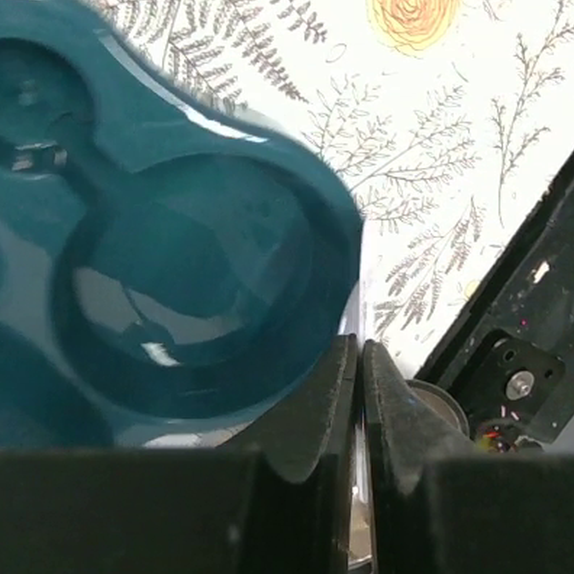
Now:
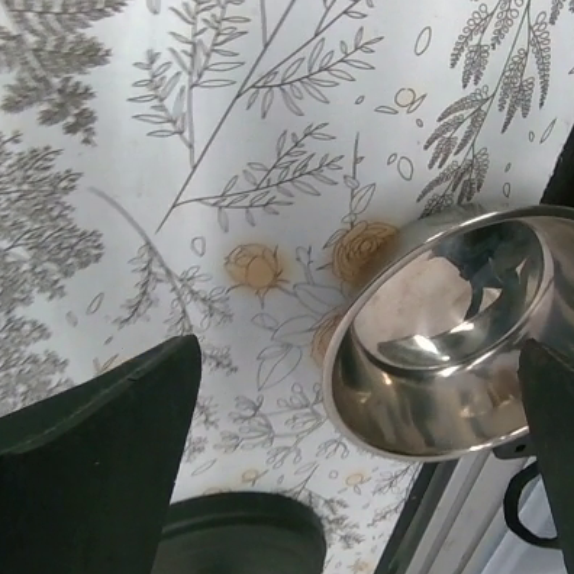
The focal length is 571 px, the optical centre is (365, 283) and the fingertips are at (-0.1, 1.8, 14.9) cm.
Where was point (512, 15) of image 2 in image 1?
[427, 262]
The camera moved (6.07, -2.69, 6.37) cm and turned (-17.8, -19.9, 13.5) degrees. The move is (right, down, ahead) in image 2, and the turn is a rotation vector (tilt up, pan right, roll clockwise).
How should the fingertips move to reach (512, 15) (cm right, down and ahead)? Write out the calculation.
Match in image 1: (427, 262)
Lens distortion: small
Without the rotation = (427, 262) rotated by (17.8, 19.9, -13.5) degrees = (625, 20)
Parallax in x = 625 - 512 = 113 px
Pixels from centre = 625 - 365 = 260 px
Depth = (focal length * move right - pixels from centre * move ahead) / parallax = (571 * 6.07 - 260 * 6.37) / 113 = (3465.97 - 1656.2) / 113 = 1809.77 / 113 = 16.0 cm
Right of the camera = (x - centre x) * depth / focal length = (512 - 365) * 16.0 / 571 = 4.1 cm
Down from the camera = (y - centre y) * depth / focal length = (15 - 283) * 16.0 / 571 = -7.5 cm
From the fingertips = (right, down, depth) - fingertips = (4.1, -7.5, 16.0) - (-0.1, 1.8, 14.9) = (4.2, -9.3, 1.1) cm
Would the fingertips close on that exact spot? no
